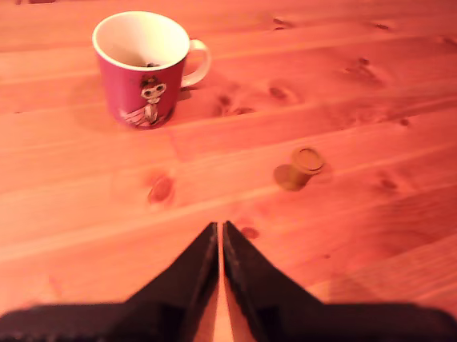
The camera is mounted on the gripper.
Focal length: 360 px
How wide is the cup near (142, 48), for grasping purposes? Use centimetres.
My estimate is 9.4cm.
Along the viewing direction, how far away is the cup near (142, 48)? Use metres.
Looks like 0.362m.
